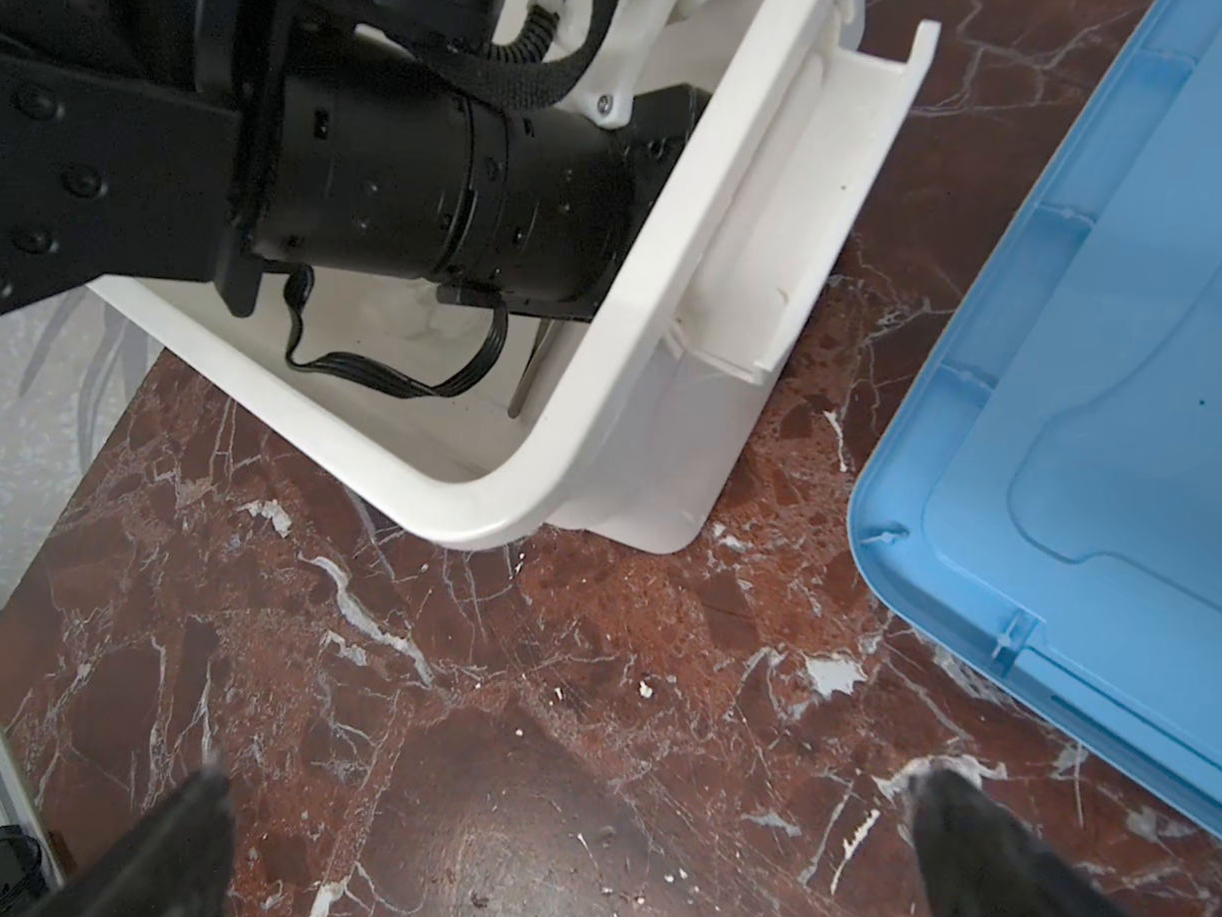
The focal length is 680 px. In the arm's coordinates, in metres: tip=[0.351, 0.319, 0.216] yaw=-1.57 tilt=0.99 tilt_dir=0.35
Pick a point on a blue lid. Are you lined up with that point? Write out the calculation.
Blue lid: pixel (1201, 501)
Spot straight below the gripper: (804, 765)
Offset right in the image ≈ 0.142 m
Offset up in the image ≈ 0.075 m
Image right, in the arm's axes = (cos(yaw), sin(yaw)) = (cos(-1.57), sin(-1.57)) = (0.001, -1.000)
Image up, in the arm's axes = (-sin(yaw), cos(yaw)) = (1.000, 0.001)
Move = offset right × image right + offset up × image up = 0.142 × (0.001, -1.000) + 0.075 × (1.000, 0.001) = (0.075, -0.142) m
Goal = tip + move = (0.351, 0.319) + (0.075, -0.142) = (0.426, 0.177) m
Length of the move = √(0.075² + (-0.142)²) = 0.161 m
Lined up (within 0.02 m)? 0.161 ≥ 0.02, so no
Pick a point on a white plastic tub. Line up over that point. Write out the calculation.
White plastic tub: pixel (606, 413)
Spot straight below the gripper: (804, 765)
Offset right in the image ≈ -0.006 m
Offset up in the image ≈ 0.071 m
Image right, in the arm's axes = (cos(yaw), sin(yaw)) = (cos(-1.57), sin(-1.57)) = (0.001, -1.000)
Image up, in the arm's axes = (-sin(yaw), cos(yaw)) = (1.000, 0.001)
Move = offset right × image right + offset up × image up = -0.006 × (0.001, -1.000) + 0.071 × (1.000, 0.001) = (0.071, 0.006) m
Goal = tip + move = (0.351, 0.319) + (0.071, 0.006) = (0.422, 0.325) m
Length of the move = √(0.071² + 0.006²) = 0.071 m
Lined up before moving (within 0.02 m)? 0.071 ≥ 0.02, so no
